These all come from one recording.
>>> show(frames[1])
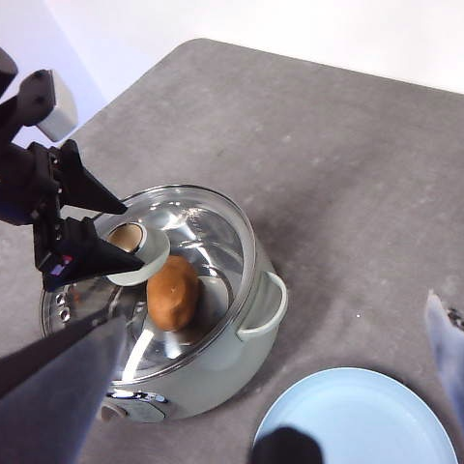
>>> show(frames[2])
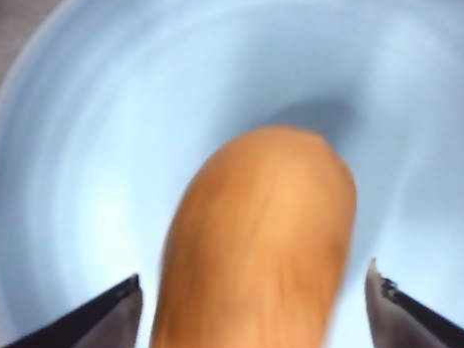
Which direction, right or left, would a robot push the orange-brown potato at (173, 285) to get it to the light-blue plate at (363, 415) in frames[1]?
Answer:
right
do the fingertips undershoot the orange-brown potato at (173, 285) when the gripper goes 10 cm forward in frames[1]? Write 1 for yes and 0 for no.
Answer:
1
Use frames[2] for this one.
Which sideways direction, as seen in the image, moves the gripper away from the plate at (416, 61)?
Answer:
left
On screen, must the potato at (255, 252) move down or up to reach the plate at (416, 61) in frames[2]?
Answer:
up
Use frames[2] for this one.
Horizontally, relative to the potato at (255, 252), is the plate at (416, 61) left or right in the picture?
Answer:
right
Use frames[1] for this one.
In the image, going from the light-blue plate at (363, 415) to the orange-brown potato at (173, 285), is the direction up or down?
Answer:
up
